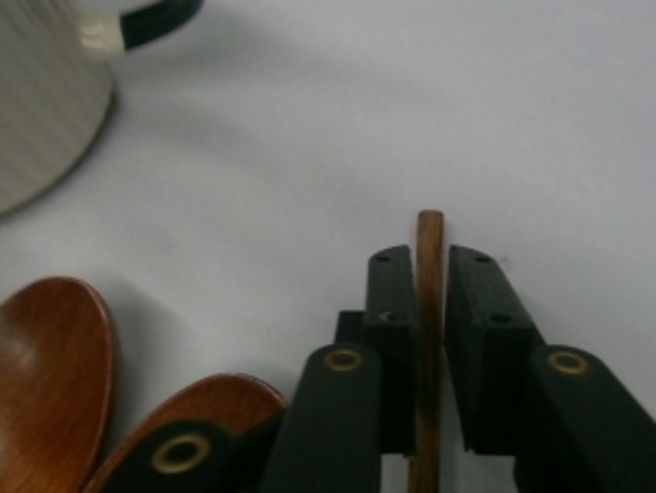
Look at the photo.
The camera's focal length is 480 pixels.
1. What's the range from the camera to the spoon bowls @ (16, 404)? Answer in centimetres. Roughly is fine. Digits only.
11
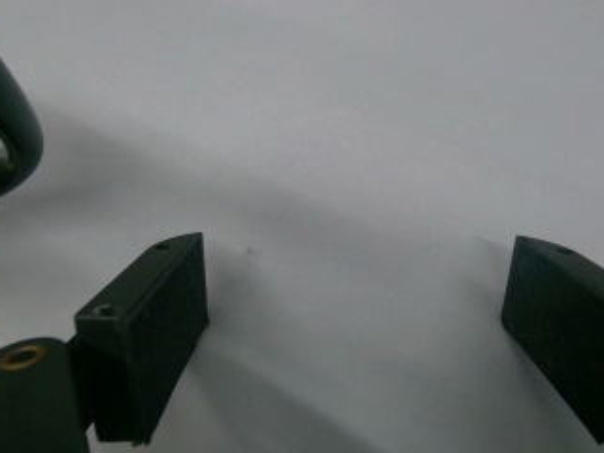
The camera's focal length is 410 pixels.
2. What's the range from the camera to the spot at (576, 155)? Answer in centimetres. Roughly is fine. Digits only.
12
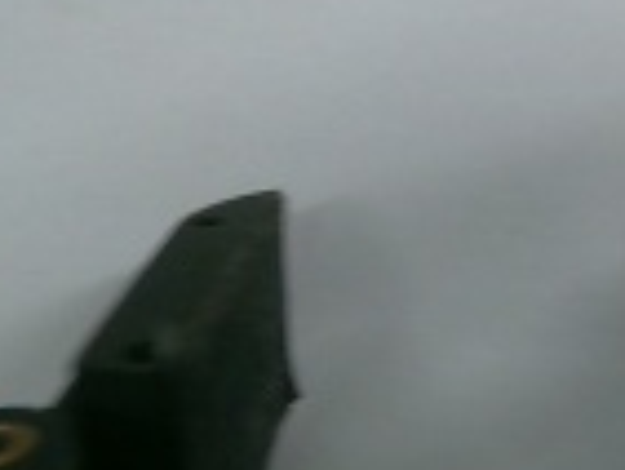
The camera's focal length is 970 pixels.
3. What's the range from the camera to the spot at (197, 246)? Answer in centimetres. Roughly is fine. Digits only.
9
